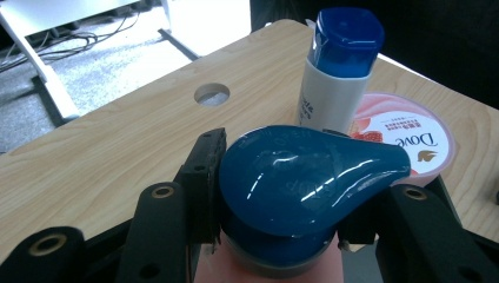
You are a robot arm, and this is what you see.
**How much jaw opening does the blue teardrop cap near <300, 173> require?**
1.2 inches

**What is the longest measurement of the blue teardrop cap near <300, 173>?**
2.0 inches

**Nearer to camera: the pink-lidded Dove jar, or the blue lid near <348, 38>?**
The blue lid

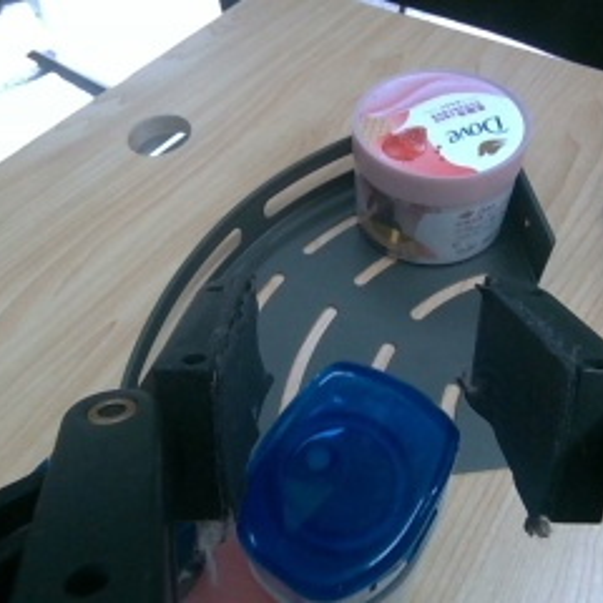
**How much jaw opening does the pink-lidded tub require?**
3.3 inches

